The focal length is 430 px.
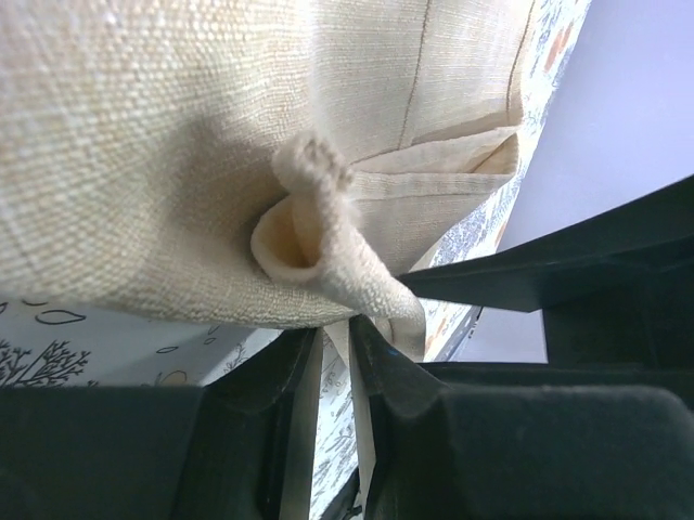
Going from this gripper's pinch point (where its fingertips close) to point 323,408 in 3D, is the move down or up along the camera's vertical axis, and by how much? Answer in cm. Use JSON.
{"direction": "down", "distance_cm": 6.5}

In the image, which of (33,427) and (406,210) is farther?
(406,210)

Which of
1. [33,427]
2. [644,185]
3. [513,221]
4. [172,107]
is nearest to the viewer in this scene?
[33,427]

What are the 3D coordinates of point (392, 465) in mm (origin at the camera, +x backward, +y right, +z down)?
(-54, 7, 26)

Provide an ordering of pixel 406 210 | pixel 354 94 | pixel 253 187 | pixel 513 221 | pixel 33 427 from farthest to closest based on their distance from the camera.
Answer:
pixel 513 221
pixel 406 210
pixel 354 94
pixel 253 187
pixel 33 427

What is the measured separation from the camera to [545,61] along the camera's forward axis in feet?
1.20

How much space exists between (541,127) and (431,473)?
0.54 meters

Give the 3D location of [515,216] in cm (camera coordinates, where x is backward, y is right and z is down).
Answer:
(-60.2, 25.2, -6.8)

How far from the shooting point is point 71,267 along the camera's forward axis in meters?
0.07

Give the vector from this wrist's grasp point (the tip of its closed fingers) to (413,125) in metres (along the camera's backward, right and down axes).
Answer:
(-0.035, 0.034, -0.078)

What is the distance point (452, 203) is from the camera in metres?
0.20

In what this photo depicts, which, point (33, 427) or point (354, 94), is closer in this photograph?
point (33, 427)

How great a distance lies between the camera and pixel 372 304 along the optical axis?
0.408 feet

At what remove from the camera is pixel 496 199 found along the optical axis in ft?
1.42

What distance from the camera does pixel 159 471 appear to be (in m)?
0.03

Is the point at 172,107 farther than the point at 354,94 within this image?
No

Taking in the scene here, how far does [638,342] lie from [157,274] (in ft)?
0.52

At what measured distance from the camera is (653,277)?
0.479ft

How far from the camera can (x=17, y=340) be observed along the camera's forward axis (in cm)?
7.7

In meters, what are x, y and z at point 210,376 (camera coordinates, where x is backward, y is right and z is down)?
(-0.134, -0.040, 0.036)

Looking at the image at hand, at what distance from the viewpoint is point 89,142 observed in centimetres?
6.6

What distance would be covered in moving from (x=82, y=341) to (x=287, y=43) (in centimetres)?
8.2

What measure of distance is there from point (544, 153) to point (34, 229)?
1.942 feet

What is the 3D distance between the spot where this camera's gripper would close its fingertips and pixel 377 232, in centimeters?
4.4

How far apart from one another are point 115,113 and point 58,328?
0.146ft

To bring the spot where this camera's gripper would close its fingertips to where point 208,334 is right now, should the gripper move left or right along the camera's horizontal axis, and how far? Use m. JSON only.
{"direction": "left", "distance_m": 0.037}

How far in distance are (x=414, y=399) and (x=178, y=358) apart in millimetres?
73
